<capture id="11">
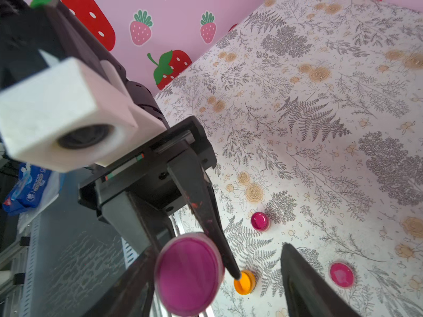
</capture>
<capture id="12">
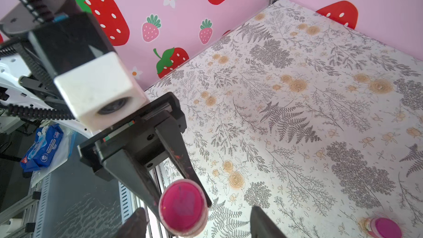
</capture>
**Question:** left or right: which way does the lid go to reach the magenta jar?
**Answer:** right

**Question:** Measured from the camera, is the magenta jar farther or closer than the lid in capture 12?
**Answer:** farther

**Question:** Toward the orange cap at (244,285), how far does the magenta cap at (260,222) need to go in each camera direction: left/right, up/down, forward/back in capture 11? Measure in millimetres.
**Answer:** left 34 / down 93 / back 29

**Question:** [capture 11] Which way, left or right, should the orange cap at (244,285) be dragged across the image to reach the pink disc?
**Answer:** right

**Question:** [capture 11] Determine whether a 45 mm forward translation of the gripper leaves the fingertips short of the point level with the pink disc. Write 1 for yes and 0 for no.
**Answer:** 1

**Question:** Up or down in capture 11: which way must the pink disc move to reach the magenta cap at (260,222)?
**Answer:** up

